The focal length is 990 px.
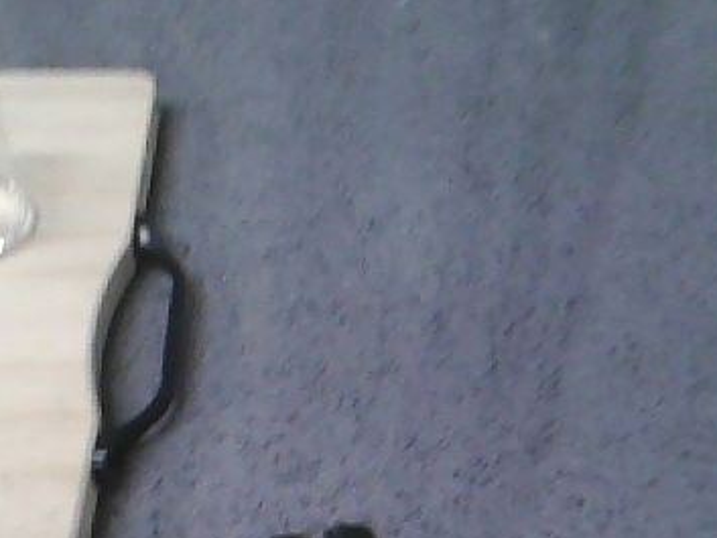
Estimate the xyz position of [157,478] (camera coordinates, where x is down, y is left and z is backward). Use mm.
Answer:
(67, 64, -313)

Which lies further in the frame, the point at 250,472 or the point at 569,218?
the point at 569,218

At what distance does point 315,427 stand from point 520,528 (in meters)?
0.074

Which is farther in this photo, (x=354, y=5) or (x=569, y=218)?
(x=354, y=5)

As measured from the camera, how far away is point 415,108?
45.7 cm

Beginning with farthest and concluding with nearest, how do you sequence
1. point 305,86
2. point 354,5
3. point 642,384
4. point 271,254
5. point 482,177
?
point 354,5
point 305,86
point 482,177
point 271,254
point 642,384

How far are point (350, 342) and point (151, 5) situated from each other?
0.248 meters

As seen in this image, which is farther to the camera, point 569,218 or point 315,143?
point 315,143

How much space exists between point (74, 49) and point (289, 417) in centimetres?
24.8

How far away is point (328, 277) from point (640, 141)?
0.159 metres

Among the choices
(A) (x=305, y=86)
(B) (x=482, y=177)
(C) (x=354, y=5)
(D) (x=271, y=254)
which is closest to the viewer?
(D) (x=271, y=254)

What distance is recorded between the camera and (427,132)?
0.445 m

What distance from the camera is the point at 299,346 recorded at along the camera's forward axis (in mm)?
354

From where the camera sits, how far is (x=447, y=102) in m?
0.461

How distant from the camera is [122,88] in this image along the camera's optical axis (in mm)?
433

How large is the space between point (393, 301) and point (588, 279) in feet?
0.248

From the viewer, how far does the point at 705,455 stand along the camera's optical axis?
0.324 m

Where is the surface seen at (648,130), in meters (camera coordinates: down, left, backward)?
(-0.060, -0.127, -0.447)

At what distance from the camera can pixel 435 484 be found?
0.314m

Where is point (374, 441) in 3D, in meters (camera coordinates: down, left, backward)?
(0.057, -0.005, -0.325)

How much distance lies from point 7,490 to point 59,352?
0.178 ft

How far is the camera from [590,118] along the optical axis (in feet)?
1.488

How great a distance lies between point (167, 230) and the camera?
1.300ft
